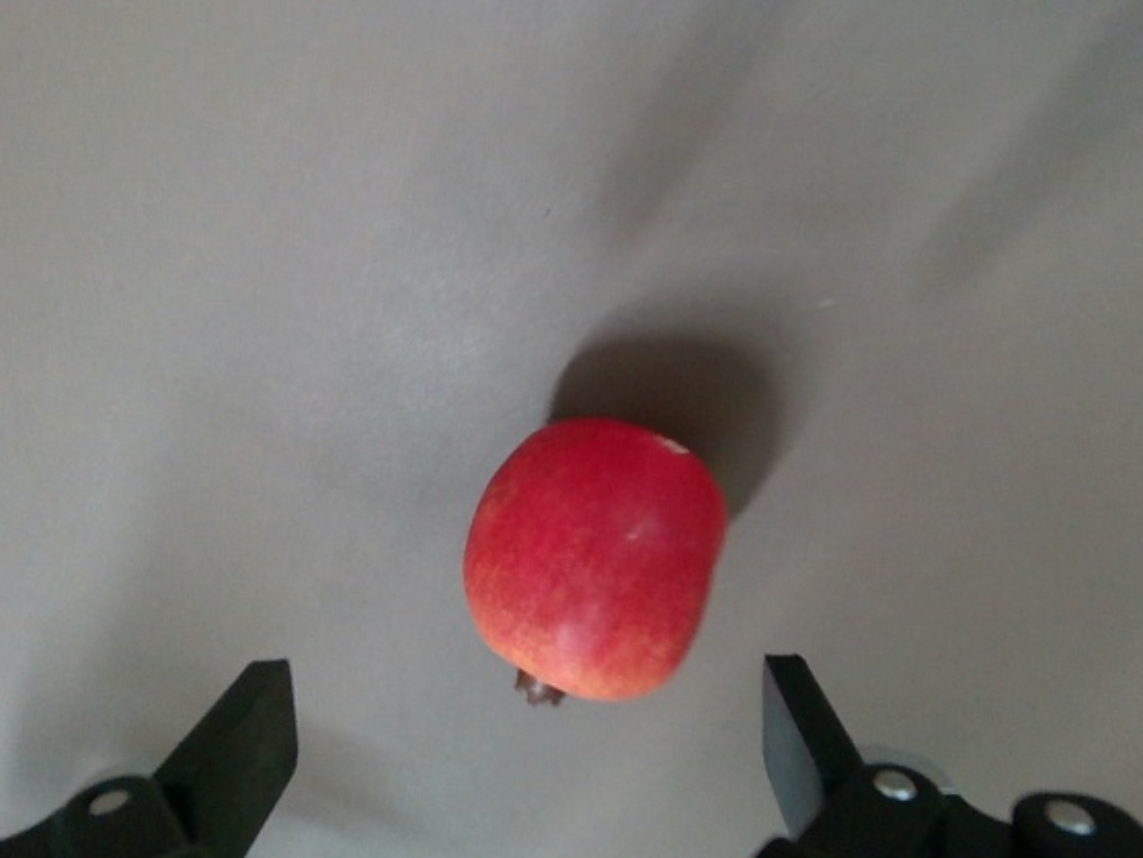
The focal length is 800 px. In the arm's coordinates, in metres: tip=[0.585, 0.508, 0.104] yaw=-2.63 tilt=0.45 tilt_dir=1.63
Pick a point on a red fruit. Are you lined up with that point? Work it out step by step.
Red fruit: at (598, 532)
Spot straight below the gripper: (570, 538)
Offset right in the picture ≈ 0.007 m
Offset up in the picture ≈ 0.001 m
Picture right, in the arm's axes = (cos(yaw), sin(yaw)) = (cos(-2.63), sin(-2.63)) = (-0.872, -0.490)
Picture up, in the arm's axes = (-sin(yaw), cos(yaw)) = (0.490, -0.872)
Move = offset right × picture right + offset up × picture up = 0.007 × (-0.872, -0.490) + 0.001 × (0.490, -0.872) = (-0.006, -0.004) m
Goal = tip + move = (0.585, 0.508) + (-0.006, -0.004) = (0.579, 0.504) m
Distance to move = √((-0.006)² + (-0.004)²) = 0.007 m
Lined up (within 0.02 m)? 0.007 < 0.02, so yes
